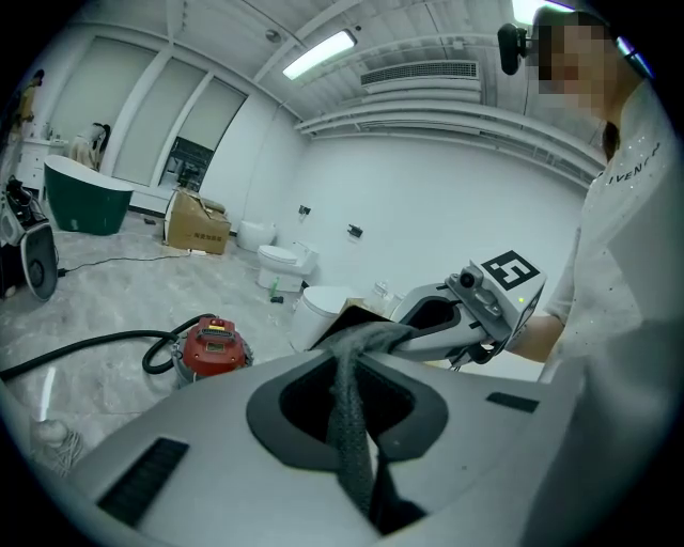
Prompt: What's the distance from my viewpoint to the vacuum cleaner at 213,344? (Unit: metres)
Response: approx. 0.4 m

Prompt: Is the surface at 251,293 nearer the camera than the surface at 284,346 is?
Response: nope

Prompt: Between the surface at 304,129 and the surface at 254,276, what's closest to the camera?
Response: the surface at 254,276

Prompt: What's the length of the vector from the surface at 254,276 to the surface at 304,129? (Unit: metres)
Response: approx. 3.0 m

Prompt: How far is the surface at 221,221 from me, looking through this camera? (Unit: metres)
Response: approx. 1.8 m

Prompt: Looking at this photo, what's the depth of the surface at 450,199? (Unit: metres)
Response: approx. 1.3 m

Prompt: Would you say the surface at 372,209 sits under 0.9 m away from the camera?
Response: nope

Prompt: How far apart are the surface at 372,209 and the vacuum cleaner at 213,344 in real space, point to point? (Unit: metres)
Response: approx. 1.9 m

